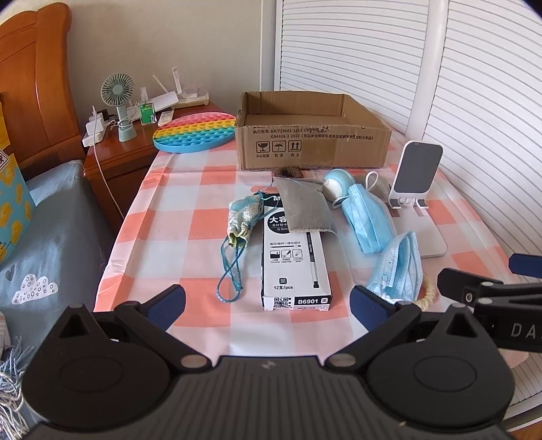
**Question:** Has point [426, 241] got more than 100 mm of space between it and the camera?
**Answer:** yes

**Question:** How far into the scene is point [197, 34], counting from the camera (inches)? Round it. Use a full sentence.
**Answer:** Point [197, 34] has a depth from the camera of 30 in.

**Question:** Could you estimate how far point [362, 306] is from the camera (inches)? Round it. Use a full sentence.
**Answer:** From where the picture was taken, point [362, 306] is about 5 in away.

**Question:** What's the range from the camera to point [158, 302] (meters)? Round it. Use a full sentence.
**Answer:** The depth of point [158, 302] is 0.11 m.

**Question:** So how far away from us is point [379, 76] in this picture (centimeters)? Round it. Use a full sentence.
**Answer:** The z-distance from the camera to point [379, 76] is 57 cm.

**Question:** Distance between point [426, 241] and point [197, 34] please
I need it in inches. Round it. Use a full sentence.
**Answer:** Taking depth into account, point [426, 241] and point [197, 34] are 42 in apart.

